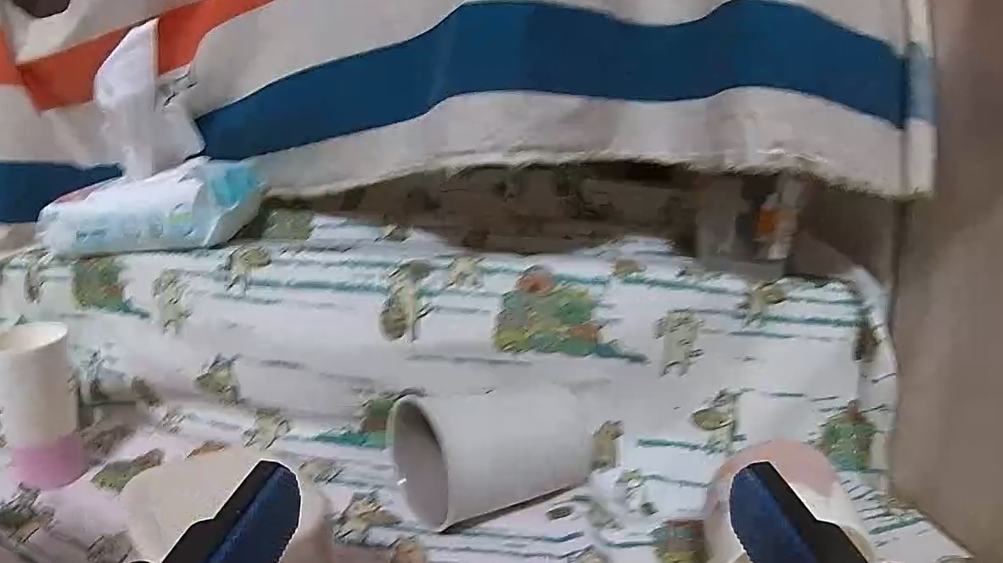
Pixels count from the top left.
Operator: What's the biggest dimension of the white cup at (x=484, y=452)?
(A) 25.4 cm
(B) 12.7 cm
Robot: B
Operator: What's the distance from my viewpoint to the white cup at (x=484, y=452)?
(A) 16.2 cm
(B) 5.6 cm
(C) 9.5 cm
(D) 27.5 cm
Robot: D
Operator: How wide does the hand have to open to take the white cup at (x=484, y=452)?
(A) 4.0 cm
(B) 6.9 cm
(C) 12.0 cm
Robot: B
